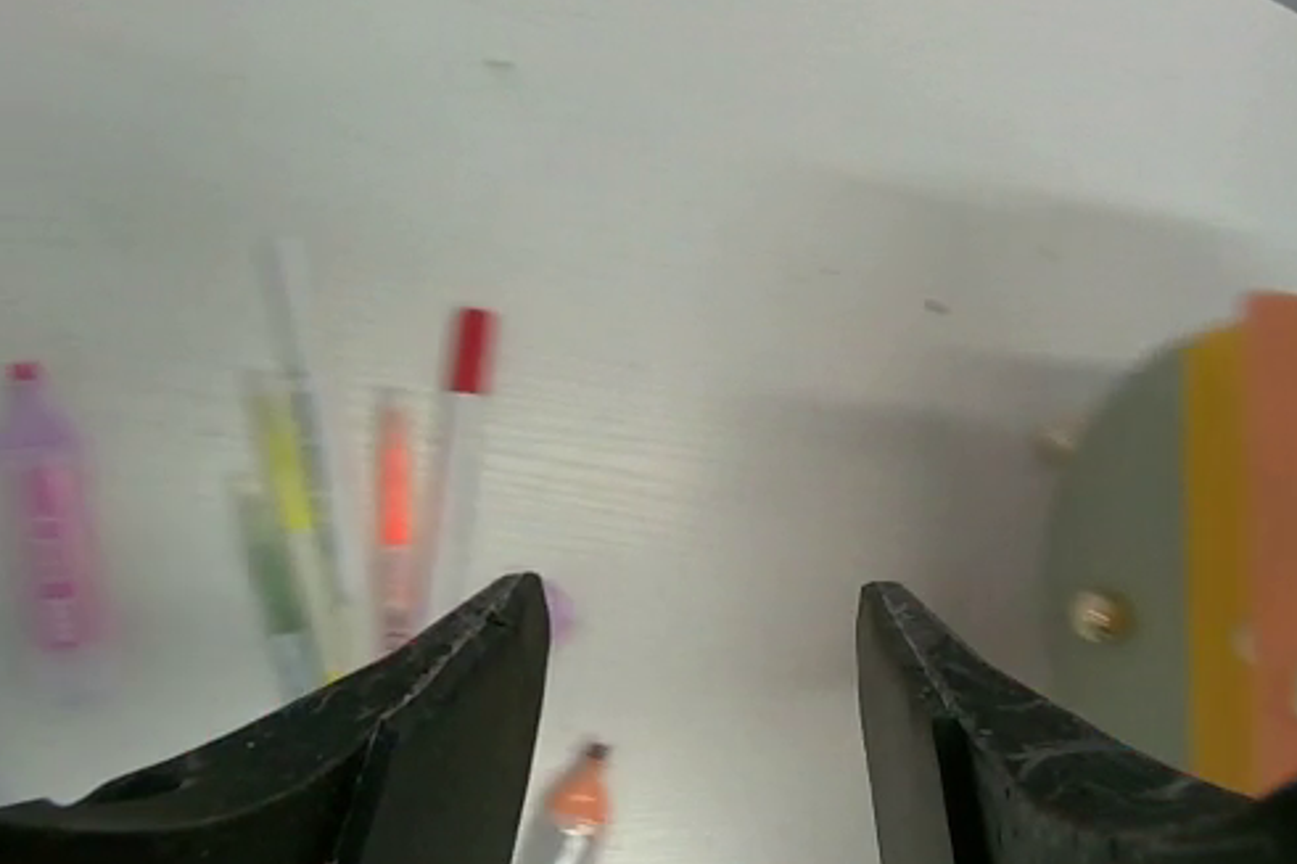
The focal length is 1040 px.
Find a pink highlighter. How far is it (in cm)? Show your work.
Position in the image: (35, 442)
Endpoints: (22, 362), (76, 647)
Span in the image = √((76 − 22)² + (647 − 362)²) = 290 px
Physical span ≈ 8.8 cm
Distance = focal length × physical span ÷ span in the image = 1040 × 8.8 ÷ 290 = 31.6 cm
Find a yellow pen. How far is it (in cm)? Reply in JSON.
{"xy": [265, 395], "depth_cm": 34.0}
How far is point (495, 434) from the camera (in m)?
0.375
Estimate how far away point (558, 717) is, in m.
0.382
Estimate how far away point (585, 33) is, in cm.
39.5
